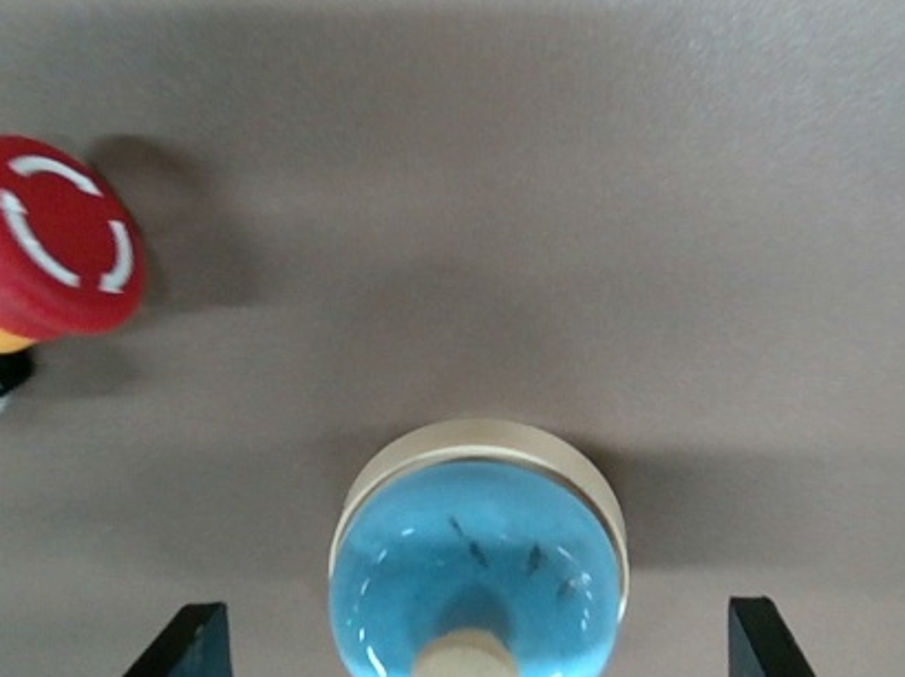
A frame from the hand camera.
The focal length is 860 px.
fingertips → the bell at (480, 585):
13 millimeters.
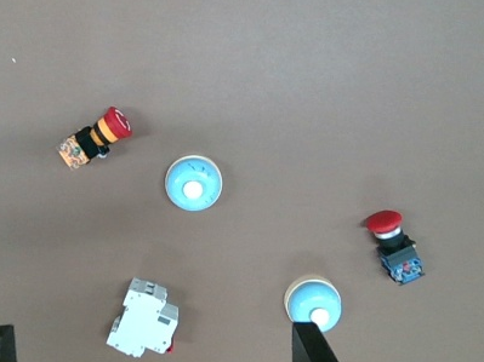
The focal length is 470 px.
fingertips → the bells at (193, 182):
339 millimeters.
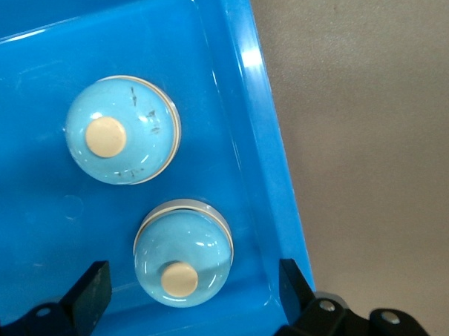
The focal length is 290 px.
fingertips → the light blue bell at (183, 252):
12 millimeters.
